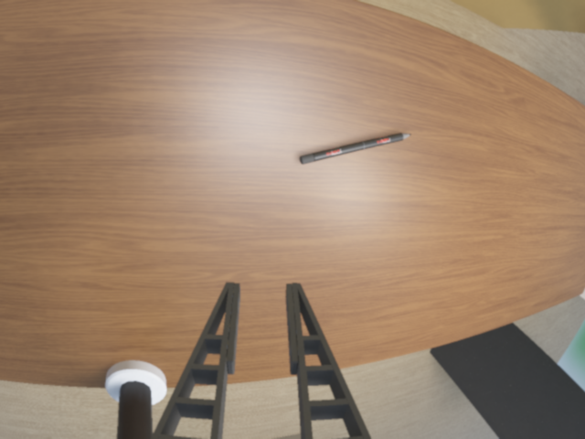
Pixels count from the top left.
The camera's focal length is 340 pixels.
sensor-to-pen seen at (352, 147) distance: 37.6 centimetres
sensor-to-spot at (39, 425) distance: 126.7 centimetres
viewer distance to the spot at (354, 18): 32.4 centimetres
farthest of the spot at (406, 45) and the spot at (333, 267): The spot at (333, 267)
